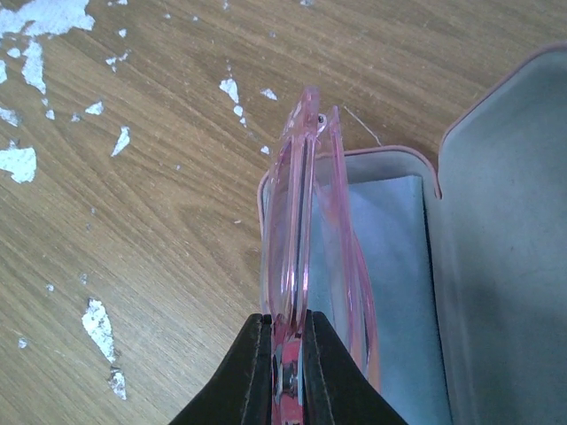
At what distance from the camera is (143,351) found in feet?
0.497

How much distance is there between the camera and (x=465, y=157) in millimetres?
110

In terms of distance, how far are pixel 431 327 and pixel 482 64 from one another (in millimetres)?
112

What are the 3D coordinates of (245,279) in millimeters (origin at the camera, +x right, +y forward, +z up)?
(-17, 149, -28)

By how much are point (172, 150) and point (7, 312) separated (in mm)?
111

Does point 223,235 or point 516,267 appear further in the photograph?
point 223,235

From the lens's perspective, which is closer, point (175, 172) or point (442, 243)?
point (442, 243)

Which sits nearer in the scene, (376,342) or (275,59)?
(376,342)

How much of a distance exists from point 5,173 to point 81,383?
111mm

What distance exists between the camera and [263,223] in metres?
0.145

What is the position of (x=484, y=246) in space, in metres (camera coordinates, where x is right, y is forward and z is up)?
(0.060, 0.103, -0.010)

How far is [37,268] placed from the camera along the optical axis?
0.165 meters

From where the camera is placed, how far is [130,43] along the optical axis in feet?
0.571

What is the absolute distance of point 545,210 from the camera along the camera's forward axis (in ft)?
0.252

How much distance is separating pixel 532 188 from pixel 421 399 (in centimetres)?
8.2

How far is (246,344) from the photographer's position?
74 mm

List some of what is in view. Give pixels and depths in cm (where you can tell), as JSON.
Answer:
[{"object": "open pink case", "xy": [496, 230], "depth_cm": 9.7}, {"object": "light blue cloth", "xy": [399, 257], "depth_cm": 13.0}, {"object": "pink sunglasses", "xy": [297, 204]}]

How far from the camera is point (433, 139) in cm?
14.5
